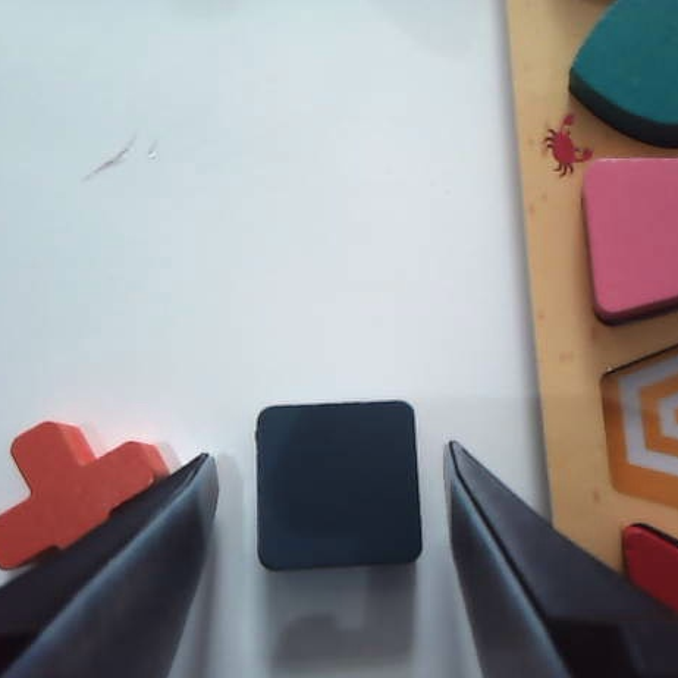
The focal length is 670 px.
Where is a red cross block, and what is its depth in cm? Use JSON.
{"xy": [77, 486], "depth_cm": 13.8}
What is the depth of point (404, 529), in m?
0.114
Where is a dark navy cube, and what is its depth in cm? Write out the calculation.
Location: (338, 464)
Edge pixels: (333, 403), (340, 565)
Apparent size = sqrt((340 - 333)^2 + (565 - 403)^2) = 162 px
True size ≈ 2.7 cm
Depth = focal length * true size / apparent size = 670 * 2.7 / 162 = 11.2 cm
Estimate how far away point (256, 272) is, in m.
0.165
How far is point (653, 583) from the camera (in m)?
0.133
